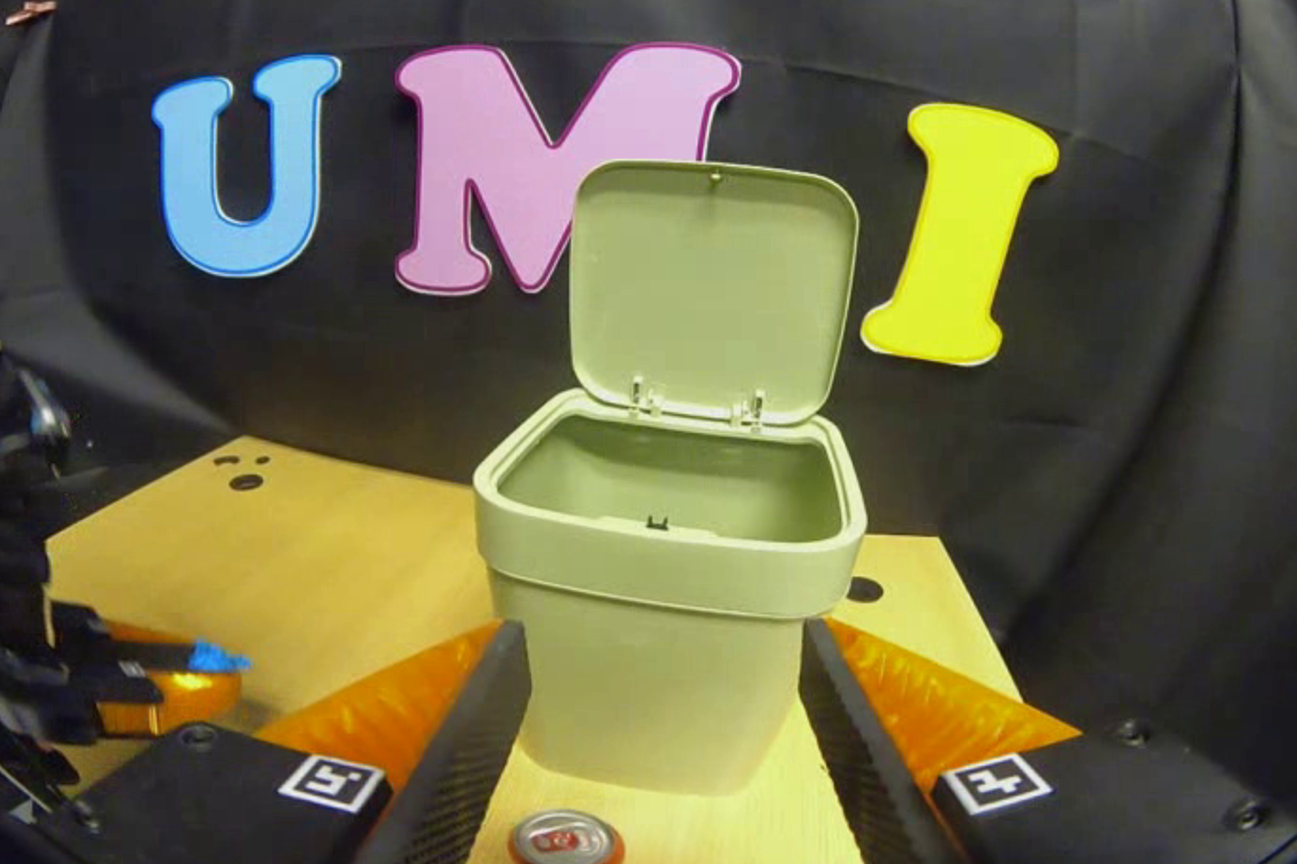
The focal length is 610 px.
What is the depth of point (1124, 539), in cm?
54.1
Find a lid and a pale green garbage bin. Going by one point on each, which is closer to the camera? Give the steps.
Lid: at (711, 239), depth ~ 39.4 cm
Pale green garbage bin: at (670, 598), depth ~ 25.7 cm
Compare the depths: 25.7 < 39.4
Closer: pale green garbage bin
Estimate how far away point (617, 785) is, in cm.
33.0
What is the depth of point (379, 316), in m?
0.643
